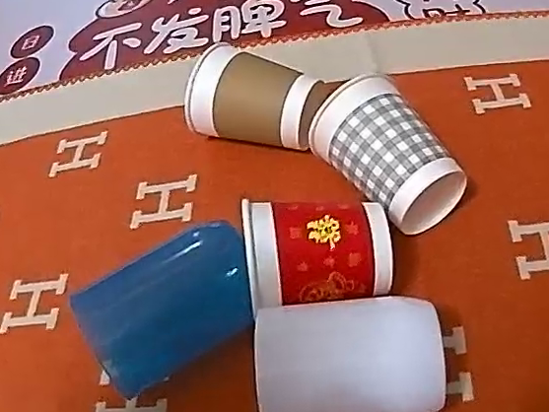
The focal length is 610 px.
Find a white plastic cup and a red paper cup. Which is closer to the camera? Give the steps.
White plastic cup: at (332, 366), depth ≈ 28.2 cm
Red paper cup: at (306, 250), depth ≈ 31.7 cm
Depths: 28.2 < 31.7
Answer: white plastic cup
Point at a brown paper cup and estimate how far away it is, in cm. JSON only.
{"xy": [240, 95], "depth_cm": 41.1}
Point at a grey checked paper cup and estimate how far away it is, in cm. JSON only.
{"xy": [366, 130], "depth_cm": 34.9}
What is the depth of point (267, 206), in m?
0.33
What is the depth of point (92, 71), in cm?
58.2
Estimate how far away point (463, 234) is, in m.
0.36
